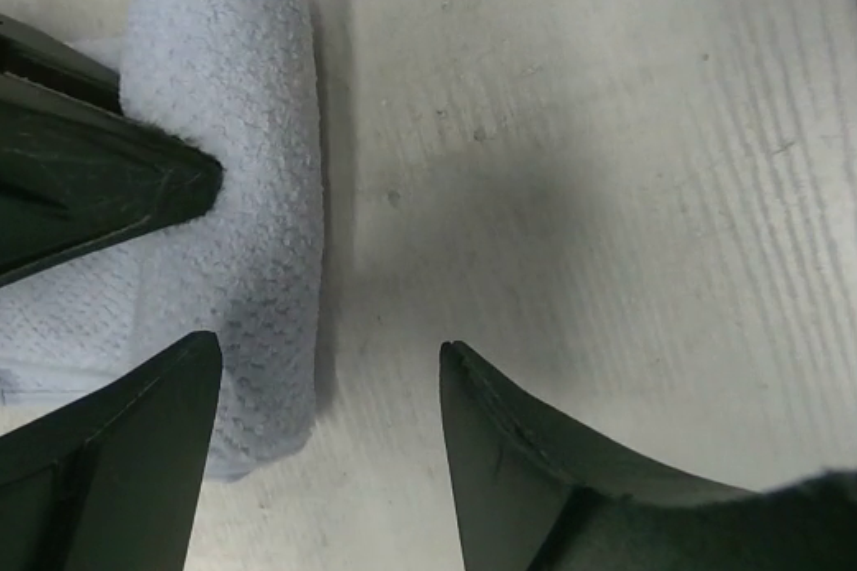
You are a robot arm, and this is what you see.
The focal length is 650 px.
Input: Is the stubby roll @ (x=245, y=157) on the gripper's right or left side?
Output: left
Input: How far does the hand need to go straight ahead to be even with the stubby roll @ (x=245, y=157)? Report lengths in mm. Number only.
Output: 37
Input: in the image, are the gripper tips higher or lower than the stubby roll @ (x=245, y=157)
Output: lower
